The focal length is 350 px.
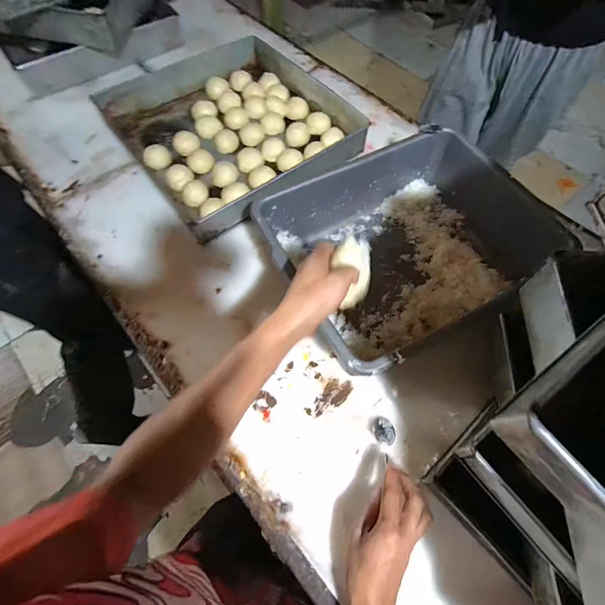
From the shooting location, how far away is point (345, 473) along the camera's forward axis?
469 millimetres

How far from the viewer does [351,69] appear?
240.9 cm

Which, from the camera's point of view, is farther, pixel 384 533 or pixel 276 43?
pixel 276 43

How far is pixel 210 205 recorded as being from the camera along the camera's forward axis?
0.647 meters

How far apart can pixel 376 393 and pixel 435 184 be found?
0.413m

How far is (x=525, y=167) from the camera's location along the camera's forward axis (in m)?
1.387

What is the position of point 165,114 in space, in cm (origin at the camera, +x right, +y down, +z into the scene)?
(-30.7, -42.1, 78.0)

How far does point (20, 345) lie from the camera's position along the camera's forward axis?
4.869ft

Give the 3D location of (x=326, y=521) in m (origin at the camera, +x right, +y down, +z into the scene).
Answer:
(0.030, 0.278, 0.442)

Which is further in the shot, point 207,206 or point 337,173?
point 207,206

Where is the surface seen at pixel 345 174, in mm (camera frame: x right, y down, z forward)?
(69, -207, 562)

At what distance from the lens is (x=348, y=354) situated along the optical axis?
40.7 cm

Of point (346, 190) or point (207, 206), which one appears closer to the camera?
point (346, 190)

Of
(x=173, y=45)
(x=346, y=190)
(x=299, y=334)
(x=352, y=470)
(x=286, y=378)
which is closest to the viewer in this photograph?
(x=299, y=334)

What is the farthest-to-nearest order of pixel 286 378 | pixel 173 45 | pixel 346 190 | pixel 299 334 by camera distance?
pixel 173 45 → pixel 346 190 → pixel 286 378 → pixel 299 334

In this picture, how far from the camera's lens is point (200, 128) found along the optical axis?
734mm

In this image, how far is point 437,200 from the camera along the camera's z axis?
0.665 meters

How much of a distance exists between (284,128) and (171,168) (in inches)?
10.28

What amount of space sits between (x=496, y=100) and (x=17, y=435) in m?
2.058

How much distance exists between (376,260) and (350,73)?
2322mm

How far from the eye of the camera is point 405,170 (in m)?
0.626

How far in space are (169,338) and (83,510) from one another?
0.997 ft

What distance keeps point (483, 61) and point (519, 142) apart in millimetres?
274
